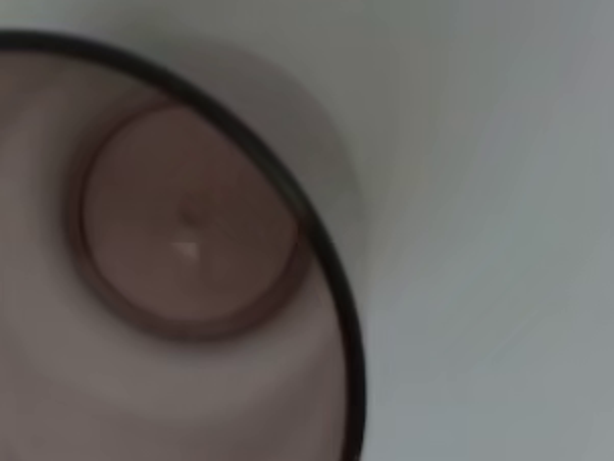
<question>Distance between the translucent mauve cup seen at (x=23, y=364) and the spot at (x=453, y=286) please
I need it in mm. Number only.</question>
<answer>76</answer>
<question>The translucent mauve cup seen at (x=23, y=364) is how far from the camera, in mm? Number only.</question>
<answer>216</answer>
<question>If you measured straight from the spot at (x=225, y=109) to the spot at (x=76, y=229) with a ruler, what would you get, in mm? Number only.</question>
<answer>34</answer>
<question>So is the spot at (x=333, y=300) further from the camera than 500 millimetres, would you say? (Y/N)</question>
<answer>N</answer>
